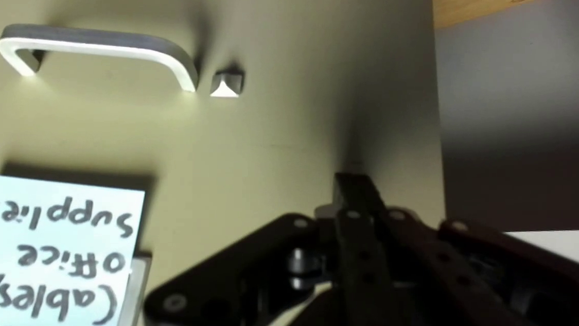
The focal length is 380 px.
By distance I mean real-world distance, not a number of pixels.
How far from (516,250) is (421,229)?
0.086ft

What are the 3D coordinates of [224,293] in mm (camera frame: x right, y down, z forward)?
(-15, 31, 89)

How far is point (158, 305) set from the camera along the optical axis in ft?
0.27

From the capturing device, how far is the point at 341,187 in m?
0.15

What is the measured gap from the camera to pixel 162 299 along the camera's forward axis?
85mm

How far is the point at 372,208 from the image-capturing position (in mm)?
136

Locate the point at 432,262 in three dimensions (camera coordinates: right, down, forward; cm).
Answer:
(3.6, 2.5, 9.6)

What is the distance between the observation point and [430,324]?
84 millimetres

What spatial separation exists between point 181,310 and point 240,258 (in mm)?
23

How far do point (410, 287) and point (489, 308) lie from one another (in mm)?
22

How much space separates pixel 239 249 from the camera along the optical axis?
106mm

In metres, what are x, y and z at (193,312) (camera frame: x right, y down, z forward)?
(-0.021, 0.033, 0.083)

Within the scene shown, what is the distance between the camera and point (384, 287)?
0.09 meters

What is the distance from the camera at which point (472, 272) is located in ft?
0.30

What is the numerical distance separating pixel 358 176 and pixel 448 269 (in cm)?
7.3

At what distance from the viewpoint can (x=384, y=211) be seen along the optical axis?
0.432 ft
